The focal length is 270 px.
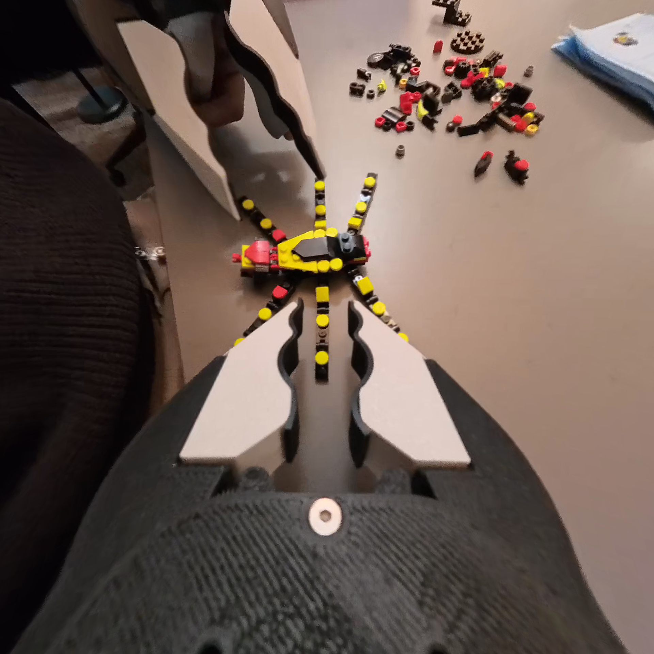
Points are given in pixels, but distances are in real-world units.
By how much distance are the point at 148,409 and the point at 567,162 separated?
14.24 inches

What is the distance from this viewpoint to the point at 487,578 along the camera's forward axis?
0.140 ft

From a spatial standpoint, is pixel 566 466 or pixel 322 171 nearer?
pixel 566 466

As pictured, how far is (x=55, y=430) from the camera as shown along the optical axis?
14.6cm

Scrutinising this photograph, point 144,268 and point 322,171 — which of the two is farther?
point 144,268

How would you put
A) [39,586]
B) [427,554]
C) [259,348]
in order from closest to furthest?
[427,554], [259,348], [39,586]

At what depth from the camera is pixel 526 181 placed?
0.21m

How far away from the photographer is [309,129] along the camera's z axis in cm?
17.4

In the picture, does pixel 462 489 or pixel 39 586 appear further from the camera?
pixel 39 586

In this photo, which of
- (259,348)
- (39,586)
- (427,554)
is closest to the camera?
(427,554)

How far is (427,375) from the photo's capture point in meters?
0.09

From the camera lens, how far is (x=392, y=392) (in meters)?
0.08

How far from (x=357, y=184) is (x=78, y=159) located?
8.24 inches

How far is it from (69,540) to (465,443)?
0.681 ft

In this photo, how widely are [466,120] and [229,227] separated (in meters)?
0.22

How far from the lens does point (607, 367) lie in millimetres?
161

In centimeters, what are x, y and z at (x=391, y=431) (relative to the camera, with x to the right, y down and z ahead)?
(1.6, 2.6, 6.9)

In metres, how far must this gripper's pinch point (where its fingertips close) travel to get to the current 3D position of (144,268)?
0.17

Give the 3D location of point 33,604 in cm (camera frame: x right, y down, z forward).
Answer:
(-14.9, 14.0, 13.9)

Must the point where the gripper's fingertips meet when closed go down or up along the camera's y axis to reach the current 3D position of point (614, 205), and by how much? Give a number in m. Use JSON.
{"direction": "up", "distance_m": 0.073}

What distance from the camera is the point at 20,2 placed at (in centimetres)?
21.3

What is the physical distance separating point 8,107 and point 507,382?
36.8 cm

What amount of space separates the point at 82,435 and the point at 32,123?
21.8 cm

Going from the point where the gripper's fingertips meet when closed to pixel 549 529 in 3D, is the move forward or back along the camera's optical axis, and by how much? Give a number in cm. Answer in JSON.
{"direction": "back", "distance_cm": 10.1}

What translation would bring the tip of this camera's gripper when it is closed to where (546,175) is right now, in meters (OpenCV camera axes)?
(0.170, -0.103, 0.060)

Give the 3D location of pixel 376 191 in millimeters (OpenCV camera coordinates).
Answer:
(39, -107, 217)

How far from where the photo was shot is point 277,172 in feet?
0.76
